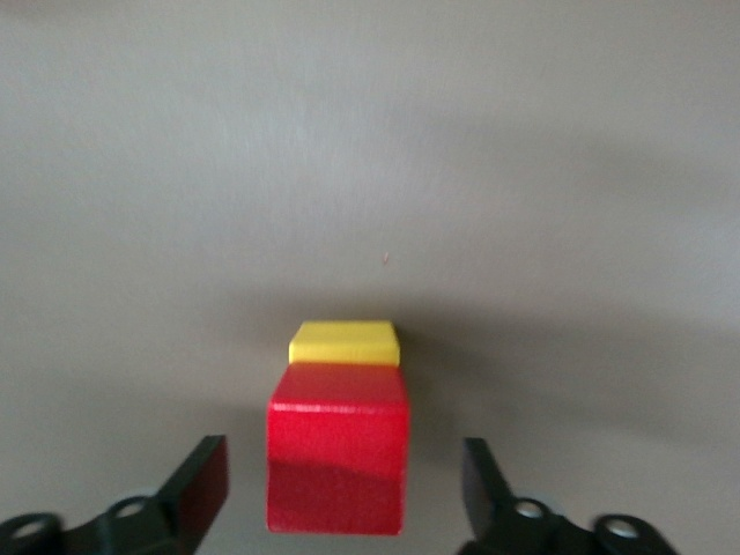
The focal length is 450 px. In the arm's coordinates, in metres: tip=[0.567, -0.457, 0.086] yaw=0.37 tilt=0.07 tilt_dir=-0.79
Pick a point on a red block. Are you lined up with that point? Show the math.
Red block: pixel (338, 416)
Spot straight below the gripper: (345, 451)
Offset right in the image ≈ -0.001 m
Offset up in the image ≈ 0.019 m
Image right, in the arm's axes = (cos(yaw), sin(yaw)) = (cos(0.37), sin(0.37)) = (0.932, 0.362)
Image up, in the arm's axes = (-sin(yaw), cos(yaw)) = (-0.362, 0.932)
Move = offset right · image right + offset up · image up = -0.001 · (0.932, 0.362) + 0.019 · (-0.362, 0.932) = (-0.008, 0.017) m
New position = tip + move = (0.567, -0.457) + (-0.008, 0.017) = (0.559, -0.440) m
Length of the move = √((-0.008)² + 0.017²) = 0.019 m
Lined up (within 0.02 m)? 0.019 < 0.02, so yes
